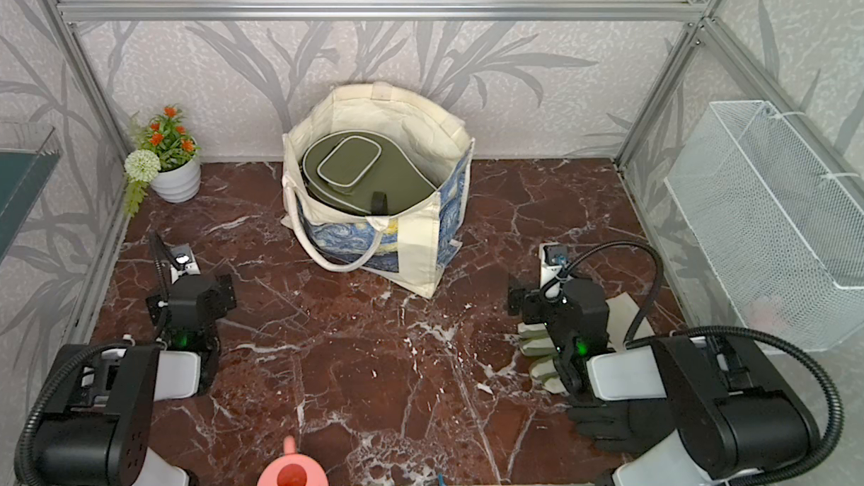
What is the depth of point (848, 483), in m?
0.718
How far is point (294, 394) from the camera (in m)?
0.887
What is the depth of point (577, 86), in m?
1.129
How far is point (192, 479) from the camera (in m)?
0.673
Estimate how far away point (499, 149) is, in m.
1.266
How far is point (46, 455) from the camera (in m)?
0.445
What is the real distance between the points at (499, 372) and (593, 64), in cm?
66.0
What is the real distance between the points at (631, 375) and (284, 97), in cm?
83.7
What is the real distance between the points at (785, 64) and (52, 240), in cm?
129.5
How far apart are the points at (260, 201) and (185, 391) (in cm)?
55.3
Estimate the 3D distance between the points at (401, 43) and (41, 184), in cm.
68.9
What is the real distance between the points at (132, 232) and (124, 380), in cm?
67.0
